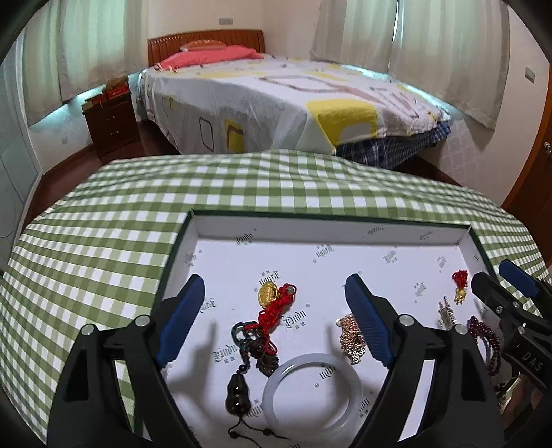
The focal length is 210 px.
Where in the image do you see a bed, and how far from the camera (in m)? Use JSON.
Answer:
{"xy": [276, 103], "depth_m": 0.354}

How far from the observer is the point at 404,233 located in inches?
7.65

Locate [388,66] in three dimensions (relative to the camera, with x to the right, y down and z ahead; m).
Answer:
(0.873, -1.201, 1.118)

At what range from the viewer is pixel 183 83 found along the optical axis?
65.6 centimetres

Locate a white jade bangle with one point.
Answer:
[312, 396]

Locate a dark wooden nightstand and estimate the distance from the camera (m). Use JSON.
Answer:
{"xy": [110, 121], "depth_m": 1.224}

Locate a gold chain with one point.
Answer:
(350,338)

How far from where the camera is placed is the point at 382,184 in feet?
0.964

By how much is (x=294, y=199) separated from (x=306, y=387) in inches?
7.55

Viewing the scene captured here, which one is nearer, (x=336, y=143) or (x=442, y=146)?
(x=336, y=143)

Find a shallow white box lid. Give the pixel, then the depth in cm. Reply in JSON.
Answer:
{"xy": [331, 227], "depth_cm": 19.1}

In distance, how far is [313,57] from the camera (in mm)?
1538

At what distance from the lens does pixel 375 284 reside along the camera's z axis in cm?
17.3

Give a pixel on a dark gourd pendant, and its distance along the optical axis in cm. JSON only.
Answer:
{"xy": [238, 393], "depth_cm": 10.0}

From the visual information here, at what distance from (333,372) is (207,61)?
1.940 metres

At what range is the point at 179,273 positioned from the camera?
0.156 metres

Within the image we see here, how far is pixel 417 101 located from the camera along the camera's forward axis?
2.816 feet

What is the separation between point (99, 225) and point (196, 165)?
16.2 cm

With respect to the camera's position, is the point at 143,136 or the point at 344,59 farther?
the point at 143,136

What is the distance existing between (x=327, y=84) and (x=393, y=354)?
0.658 metres

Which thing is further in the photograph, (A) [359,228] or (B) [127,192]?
(B) [127,192]

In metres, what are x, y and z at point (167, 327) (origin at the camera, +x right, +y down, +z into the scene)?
(-0.042, 0.041, 0.068)

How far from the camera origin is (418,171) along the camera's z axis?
53.03 inches
